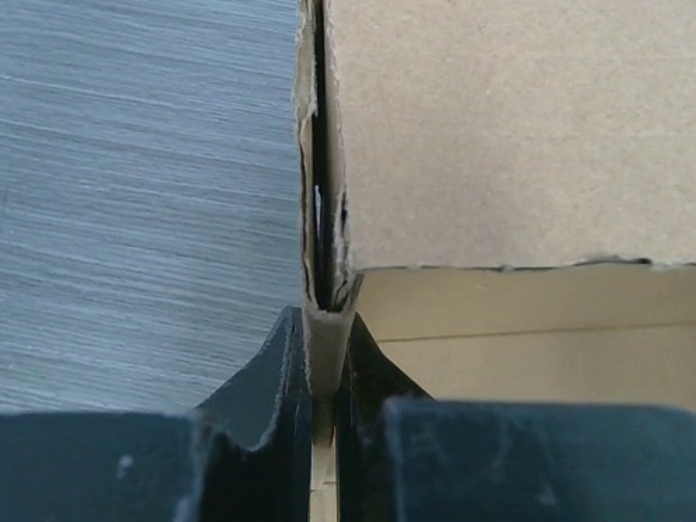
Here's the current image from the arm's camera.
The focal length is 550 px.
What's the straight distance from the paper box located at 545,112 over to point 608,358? 7.4 inches.
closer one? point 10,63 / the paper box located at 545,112 The paper box located at 545,112.
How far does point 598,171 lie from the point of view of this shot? 3.5 inches.
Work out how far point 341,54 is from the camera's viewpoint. 3.9 inches.
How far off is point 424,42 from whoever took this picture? 4.0 inches.
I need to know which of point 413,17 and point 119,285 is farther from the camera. Point 119,285.
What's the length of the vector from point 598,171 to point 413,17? 1.8 inches.
